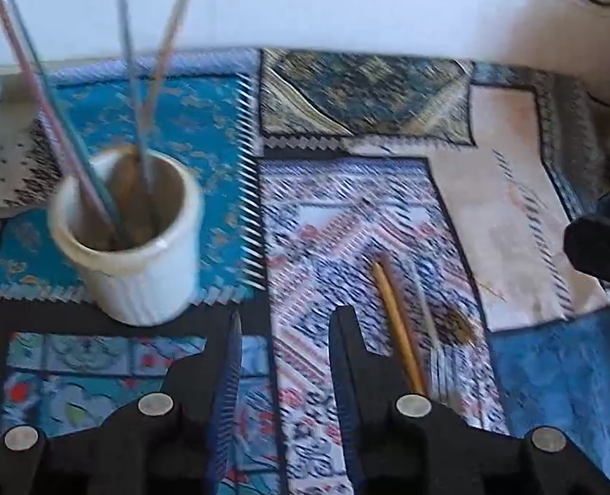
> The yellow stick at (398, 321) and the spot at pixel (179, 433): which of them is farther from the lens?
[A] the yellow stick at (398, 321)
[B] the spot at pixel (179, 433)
[A] the yellow stick at (398, 321)
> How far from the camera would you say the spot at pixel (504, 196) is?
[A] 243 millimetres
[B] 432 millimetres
[B] 432 millimetres
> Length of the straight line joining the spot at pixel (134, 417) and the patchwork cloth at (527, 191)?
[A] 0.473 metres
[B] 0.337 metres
[A] 0.473 metres
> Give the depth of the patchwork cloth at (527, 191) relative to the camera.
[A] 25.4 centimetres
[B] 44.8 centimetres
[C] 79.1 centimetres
[B] 44.8 centimetres
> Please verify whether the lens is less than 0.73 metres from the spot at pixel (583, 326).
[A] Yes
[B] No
[A] Yes
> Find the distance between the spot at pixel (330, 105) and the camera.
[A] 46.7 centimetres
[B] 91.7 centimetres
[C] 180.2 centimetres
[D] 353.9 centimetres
[A] 46.7 centimetres
